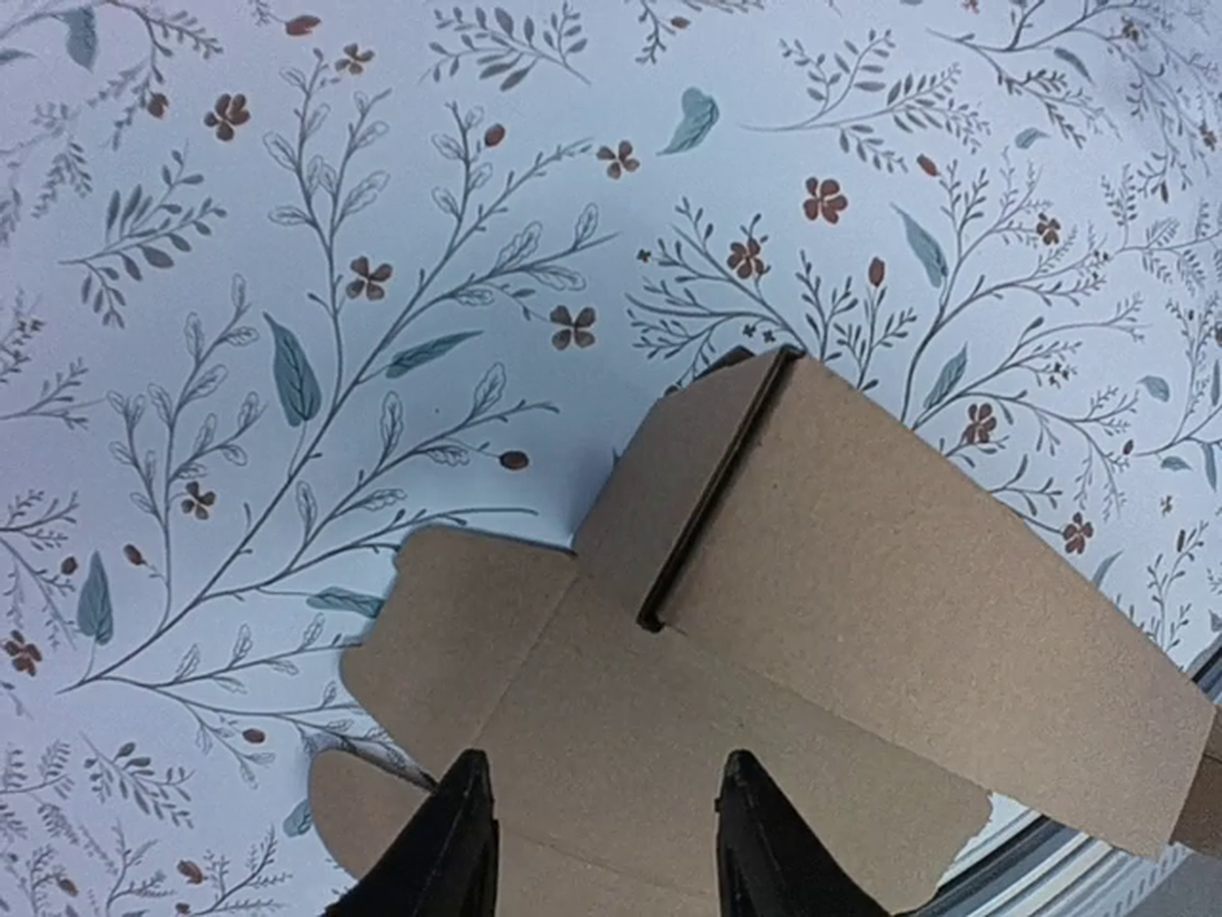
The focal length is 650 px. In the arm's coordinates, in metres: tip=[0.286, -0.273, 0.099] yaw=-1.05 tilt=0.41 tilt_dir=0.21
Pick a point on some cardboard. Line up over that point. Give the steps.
Cardboard: at (871, 629)
Spot straight below the gripper: (565, 610)
Error right in the image: about 0.045 m
Error up in the image: about 0.022 m (measured in the arm's xy plane; from this camera angle, the point appears below the landing spot)
Image right, in the arm's axes = (cos(yaw), sin(yaw)) = (cos(-1.05), sin(-1.05)) = (0.498, -0.867)
Image up, in the arm's axes = (-sin(yaw), cos(yaw)) = (0.867, 0.498)
Move = error right * image right + error up * image up = 0.045 * (0.498, -0.867) + 0.022 * (0.867, 0.498) = (0.041, -0.028) m
Goal = tip + move = (0.286, -0.273) + (0.041, -0.028) = (0.327, -0.301) m
Length of the move = sqrt(0.041^2 + (-0.028)^2) = 0.050 m
Already lined up (within 0.02 m)? 0.050 >= 0.02, so no
